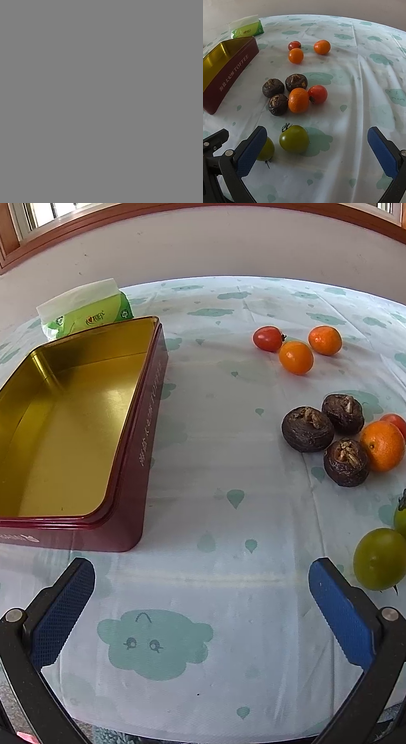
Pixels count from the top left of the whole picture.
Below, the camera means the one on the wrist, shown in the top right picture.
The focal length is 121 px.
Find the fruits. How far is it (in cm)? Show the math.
Pixel: (296, 94)
Endpoints: (298, 88), (298, 113)
Apparent size = 113 - 88 = 25 px
Real size ≈ 3.6 cm
Depth = focal length · real size / apparent size = 121 · 3.6 / 25 = 17.4 cm
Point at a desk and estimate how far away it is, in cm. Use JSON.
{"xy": [384, 96], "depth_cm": 20.3}
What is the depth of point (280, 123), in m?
0.175
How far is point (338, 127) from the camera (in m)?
0.170
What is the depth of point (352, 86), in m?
0.221
